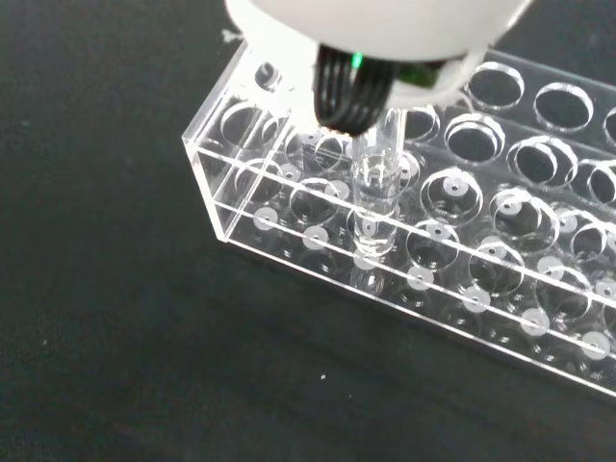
**Question:** Give the depth of the spot at pixel (x=195, y=374) relative to the camera.
Options: 103.8 cm | 218.2 cm | 49.4 cm | 23.5 cm
**Answer:** 23.5 cm

**Question:** how much further is the spot at pixel (x=141, y=19) than the spot at pixel (x=168, y=402) from the cam
Options: 12.8 cm | 8.8 cm
**Answer:** 8.8 cm

**Question:** what depth is the spot at pixel (x=372, y=235) at
Options: 15.8 cm | 10.8 cm | 33.9 cm | 23.1 cm
**Answer:** 23.1 cm

**Question:** Along the viewing direction, how far away is the spot at pixel (x=155, y=367)?
Options: 50.1 cm | 23.7 cm
**Answer:** 23.7 cm

**Question:** Depth estimate for the spot at pixel (x=358, y=423), please.
Options: 22.7 cm | 16.1 cm | 11.4 cm | 8.1 cm
**Answer:** 22.7 cm

**Question:** Where along the depth axis is the spot at pixel (x=567, y=413), counting from the camera?
Options: 102.8 cm | 48.4 cm | 22.8 cm | 218.3 cm
**Answer:** 22.8 cm

